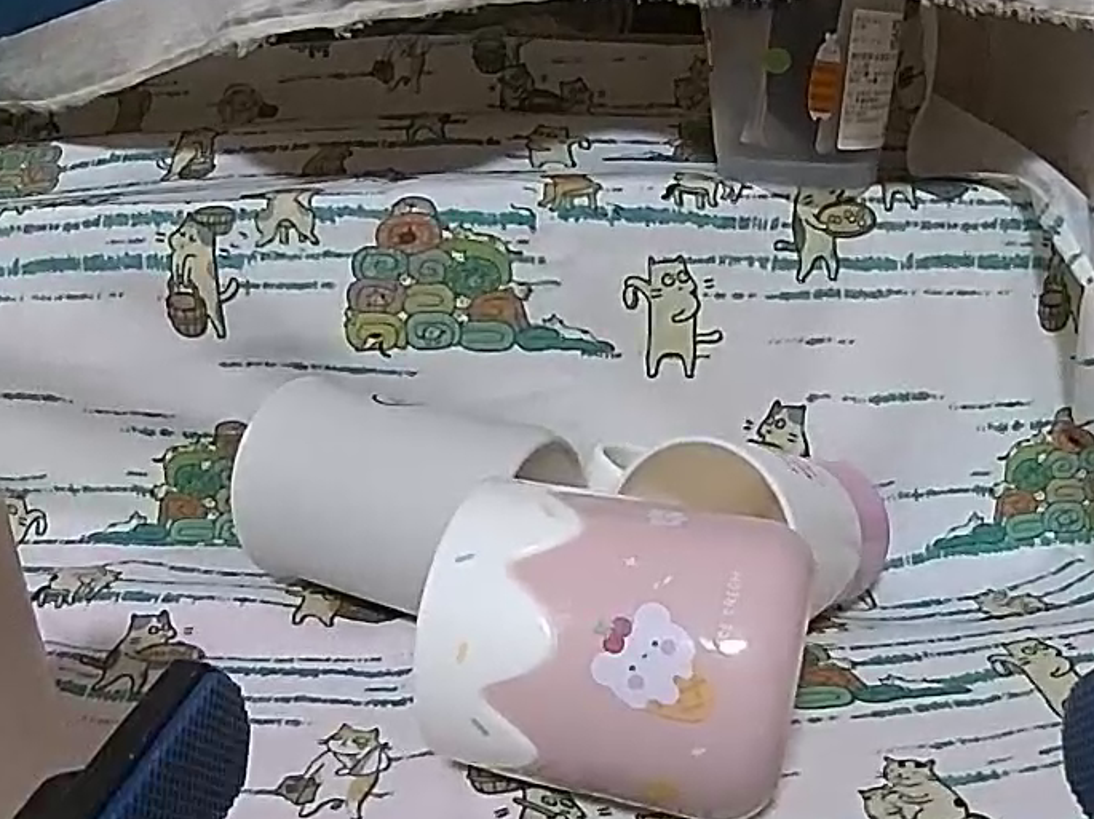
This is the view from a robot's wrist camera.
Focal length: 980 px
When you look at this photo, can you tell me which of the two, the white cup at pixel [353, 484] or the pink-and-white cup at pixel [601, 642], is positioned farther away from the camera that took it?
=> white cup
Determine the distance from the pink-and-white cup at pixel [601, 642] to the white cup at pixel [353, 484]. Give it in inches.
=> 5.5
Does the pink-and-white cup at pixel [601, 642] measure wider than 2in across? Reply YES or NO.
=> YES
